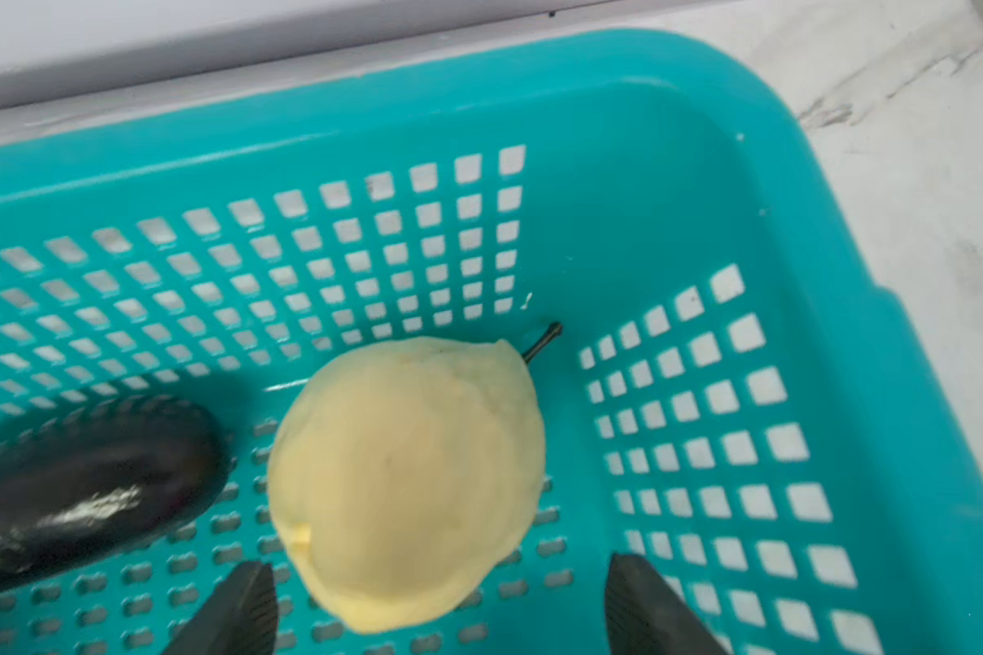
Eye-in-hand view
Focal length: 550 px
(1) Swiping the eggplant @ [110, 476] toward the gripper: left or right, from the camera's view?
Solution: Right.
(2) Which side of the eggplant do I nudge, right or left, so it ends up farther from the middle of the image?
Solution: Right.
